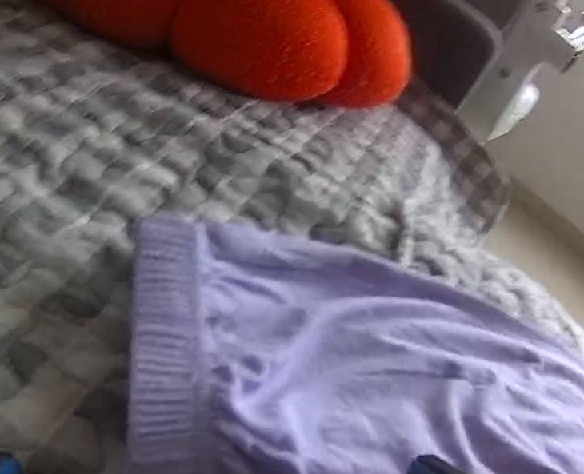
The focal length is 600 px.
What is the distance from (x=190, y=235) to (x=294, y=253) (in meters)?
0.045

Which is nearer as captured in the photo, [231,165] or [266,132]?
[231,165]

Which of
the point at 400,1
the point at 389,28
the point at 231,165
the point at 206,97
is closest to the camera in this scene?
the point at 231,165

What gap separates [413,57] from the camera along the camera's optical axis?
676 millimetres

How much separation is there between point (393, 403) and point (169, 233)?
0.102 m

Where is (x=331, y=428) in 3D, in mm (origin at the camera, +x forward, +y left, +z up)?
(178, -13, -59)

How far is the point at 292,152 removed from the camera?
1.292ft

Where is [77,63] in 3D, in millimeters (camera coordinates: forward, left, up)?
(338, 127, 109)

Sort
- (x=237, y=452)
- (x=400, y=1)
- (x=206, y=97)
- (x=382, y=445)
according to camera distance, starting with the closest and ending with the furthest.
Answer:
1. (x=237, y=452)
2. (x=382, y=445)
3. (x=206, y=97)
4. (x=400, y=1)

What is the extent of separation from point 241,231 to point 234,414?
92 mm

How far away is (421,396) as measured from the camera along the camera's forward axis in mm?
212

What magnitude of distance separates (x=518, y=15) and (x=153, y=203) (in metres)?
0.747

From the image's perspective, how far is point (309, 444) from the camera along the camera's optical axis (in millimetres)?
167

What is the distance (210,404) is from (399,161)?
1.287 ft

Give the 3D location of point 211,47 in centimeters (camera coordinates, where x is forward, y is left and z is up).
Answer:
(39.0, 5.1, 12.9)

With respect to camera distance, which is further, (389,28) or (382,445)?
(389,28)

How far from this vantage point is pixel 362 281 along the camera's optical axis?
0.257 meters

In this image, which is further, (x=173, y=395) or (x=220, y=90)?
(x=220, y=90)

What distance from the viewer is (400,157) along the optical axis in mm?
529

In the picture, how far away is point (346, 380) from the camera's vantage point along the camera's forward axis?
0.204 metres

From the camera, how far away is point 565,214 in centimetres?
216.3

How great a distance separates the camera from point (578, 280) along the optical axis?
2.054m

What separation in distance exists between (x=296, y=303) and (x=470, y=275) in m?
0.155
